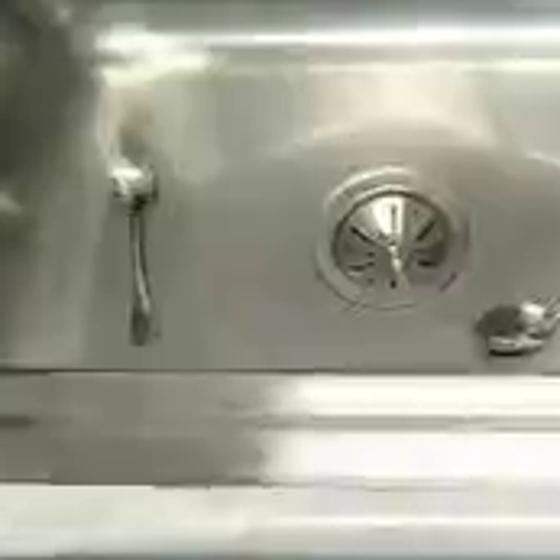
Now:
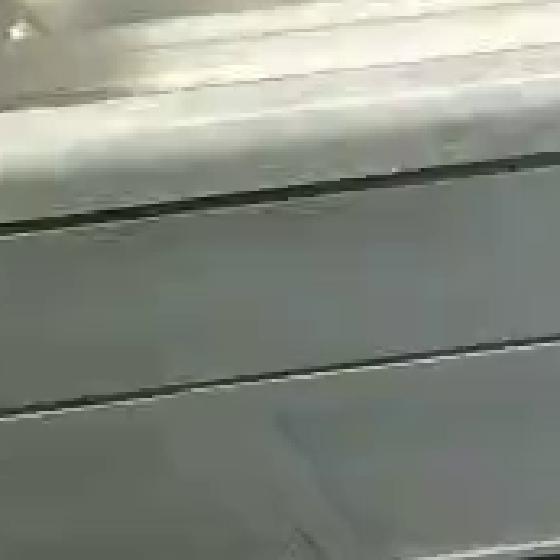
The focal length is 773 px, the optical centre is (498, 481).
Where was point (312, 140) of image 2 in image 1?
[438, 559]
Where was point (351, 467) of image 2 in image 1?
out of view
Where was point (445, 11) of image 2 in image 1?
out of view
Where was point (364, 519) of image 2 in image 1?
out of view
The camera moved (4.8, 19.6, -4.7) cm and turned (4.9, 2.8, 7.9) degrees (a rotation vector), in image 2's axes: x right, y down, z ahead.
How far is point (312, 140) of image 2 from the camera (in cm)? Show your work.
Same point in image 1: (438, 559)
Lens distortion: small
Without the rotation = (438, 559) rotated by (-4.9, -2.8, -7.9) degrees = (415, 637)
Parallax in y = 637 − 140 = 497 px
Pixels from centre = 637 − 481 = 156 px
Depth = (focal length × move down − pixels from centre × move ahead) / parallax = (773 × 19.6 − 156 × (-4.7)) / 497 = (15150.8 − (-733.2)) / 497 = 15884 / 497 = 32.0 cm
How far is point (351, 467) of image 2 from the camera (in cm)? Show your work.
Same point in image 1: out of view, so can't triangulate
Depth ≈ 66.5 cm
